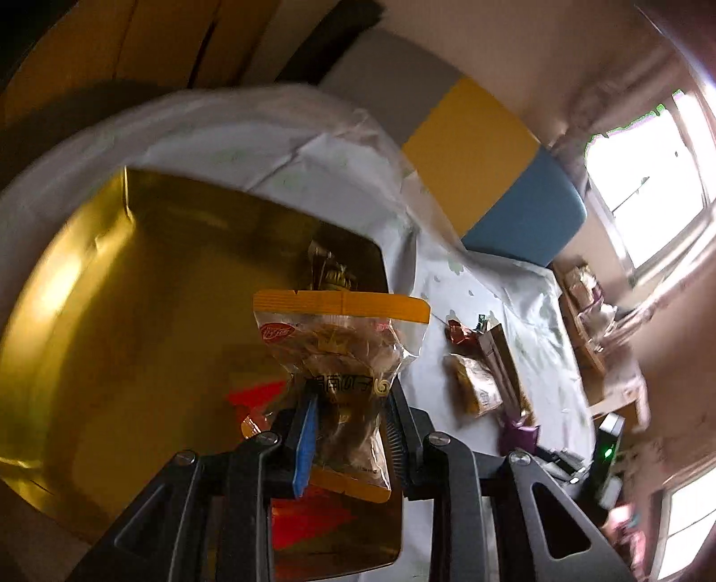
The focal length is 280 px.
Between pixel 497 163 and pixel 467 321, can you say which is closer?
pixel 467 321

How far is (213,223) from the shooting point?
236mm

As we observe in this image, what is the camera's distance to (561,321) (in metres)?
0.79

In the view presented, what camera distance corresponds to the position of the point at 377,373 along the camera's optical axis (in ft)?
0.34

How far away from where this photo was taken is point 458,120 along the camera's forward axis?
2.293ft

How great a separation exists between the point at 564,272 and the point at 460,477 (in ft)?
5.09

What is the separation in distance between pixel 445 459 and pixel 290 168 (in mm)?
400

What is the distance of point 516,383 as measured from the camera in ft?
1.08

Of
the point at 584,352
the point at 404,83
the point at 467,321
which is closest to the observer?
the point at 467,321

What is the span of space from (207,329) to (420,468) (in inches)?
7.27

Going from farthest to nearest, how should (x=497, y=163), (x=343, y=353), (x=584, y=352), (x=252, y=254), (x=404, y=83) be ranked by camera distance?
(x=584, y=352) > (x=497, y=163) > (x=404, y=83) > (x=252, y=254) > (x=343, y=353)

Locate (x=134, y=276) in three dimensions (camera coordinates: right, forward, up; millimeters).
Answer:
(-182, 177, 31)

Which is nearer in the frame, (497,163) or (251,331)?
(251,331)

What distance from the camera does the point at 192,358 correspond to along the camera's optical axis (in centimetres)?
17.7

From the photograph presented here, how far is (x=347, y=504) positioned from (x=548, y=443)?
1.480 feet

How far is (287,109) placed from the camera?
0.49 metres

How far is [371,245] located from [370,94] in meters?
0.80

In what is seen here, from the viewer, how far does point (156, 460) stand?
0.421ft

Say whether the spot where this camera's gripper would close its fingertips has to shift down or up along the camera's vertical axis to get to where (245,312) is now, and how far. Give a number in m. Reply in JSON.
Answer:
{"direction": "up", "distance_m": 0.036}

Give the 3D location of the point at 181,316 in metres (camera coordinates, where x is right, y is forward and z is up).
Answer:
(-0.134, 0.187, -0.002)

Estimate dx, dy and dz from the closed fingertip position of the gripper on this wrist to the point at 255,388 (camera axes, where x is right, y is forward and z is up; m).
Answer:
(-0.070, 0.057, -0.020)

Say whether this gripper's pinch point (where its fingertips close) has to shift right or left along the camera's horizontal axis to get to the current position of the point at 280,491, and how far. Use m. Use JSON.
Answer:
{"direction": "left", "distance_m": 0.019}

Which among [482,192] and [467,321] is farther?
[482,192]

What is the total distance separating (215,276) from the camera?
0.22 m

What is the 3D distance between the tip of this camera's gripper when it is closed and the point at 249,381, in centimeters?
10.0

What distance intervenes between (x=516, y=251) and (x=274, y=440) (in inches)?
44.00

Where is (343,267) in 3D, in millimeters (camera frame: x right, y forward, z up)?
(-8, 252, 43)
